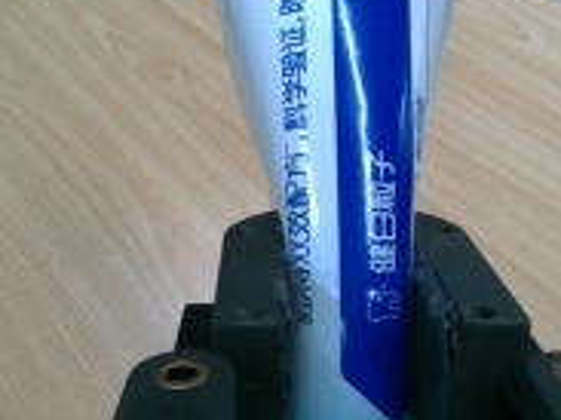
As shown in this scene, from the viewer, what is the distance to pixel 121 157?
0.353 metres

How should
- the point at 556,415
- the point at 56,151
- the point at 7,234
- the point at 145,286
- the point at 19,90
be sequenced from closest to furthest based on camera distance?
the point at 556,415
the point at 145,286
the point at 7,234
the point at 56,151
the point at 19,90

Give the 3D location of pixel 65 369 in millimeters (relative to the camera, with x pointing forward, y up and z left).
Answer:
(283, -68, 92)

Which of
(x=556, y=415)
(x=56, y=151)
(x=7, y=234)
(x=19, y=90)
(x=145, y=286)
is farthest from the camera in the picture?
(x=19, y=90)

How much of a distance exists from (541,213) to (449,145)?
0.187 feet

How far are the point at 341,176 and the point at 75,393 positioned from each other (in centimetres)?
23.4

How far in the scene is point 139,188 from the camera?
13.36 inches

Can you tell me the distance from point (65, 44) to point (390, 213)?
0.381 meters

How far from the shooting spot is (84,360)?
0.285 metres

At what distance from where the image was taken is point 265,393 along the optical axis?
0.072m

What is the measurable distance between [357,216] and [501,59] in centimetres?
32.3

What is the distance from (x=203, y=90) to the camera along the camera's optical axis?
1.237 feet

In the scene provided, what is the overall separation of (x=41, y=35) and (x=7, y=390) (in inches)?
9.34

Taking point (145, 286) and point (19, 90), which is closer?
point (145, 286)

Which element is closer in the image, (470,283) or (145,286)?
(470,283)

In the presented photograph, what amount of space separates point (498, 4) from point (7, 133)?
293mm

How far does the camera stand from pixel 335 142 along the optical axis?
76 mm

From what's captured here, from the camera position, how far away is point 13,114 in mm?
380

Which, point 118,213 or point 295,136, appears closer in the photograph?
point 295,136

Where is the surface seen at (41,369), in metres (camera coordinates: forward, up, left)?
(0.284, -0.069, 0.103)

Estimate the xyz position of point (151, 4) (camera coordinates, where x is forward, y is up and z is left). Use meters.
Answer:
(0.429, 0.131, 0.082)

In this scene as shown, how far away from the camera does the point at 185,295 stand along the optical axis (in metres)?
0.299

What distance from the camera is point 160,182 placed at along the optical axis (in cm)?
34.0
